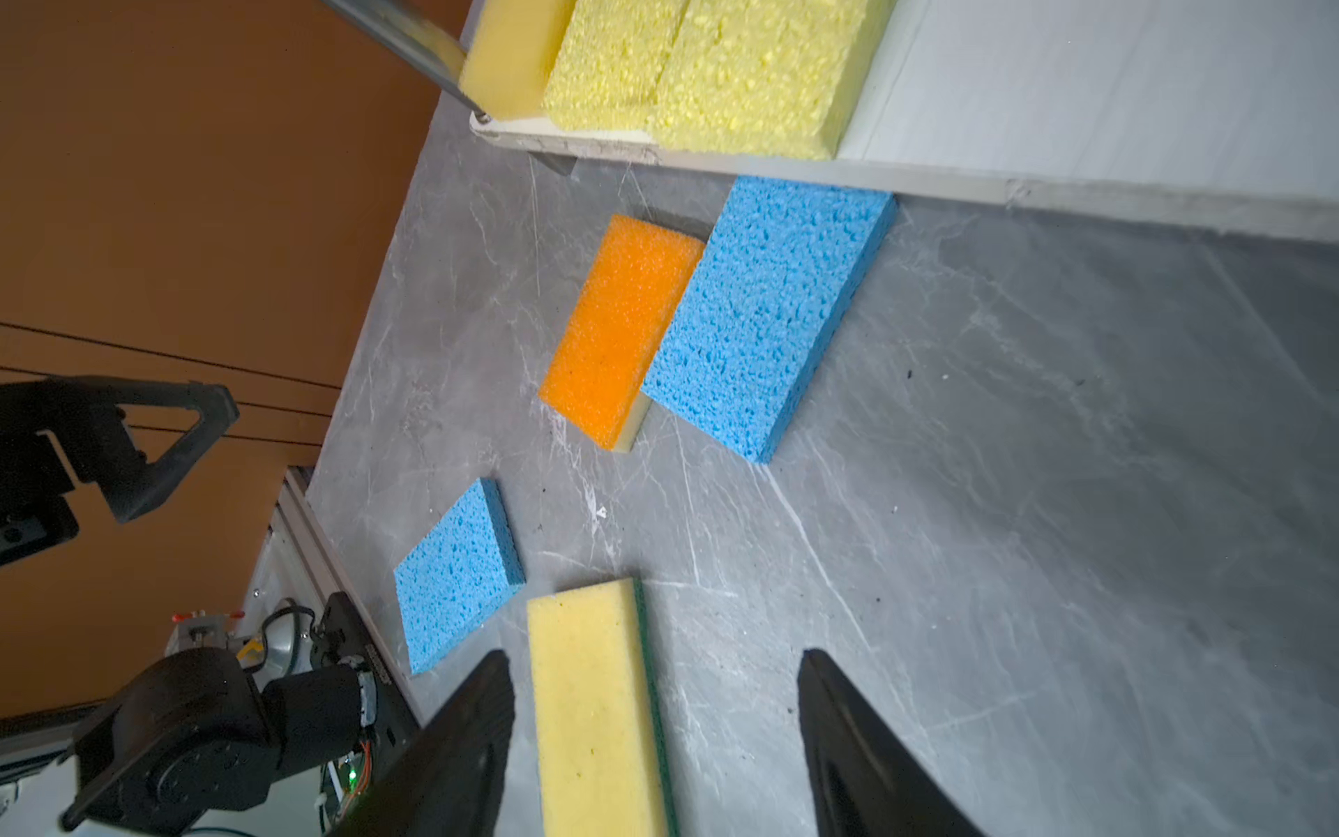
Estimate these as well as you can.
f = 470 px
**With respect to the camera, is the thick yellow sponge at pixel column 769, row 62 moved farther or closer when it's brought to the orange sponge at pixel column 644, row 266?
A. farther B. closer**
A

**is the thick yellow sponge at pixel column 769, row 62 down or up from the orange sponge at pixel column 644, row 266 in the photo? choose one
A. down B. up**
B

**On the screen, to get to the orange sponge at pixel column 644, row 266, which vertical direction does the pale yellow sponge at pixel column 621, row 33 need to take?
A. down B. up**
A

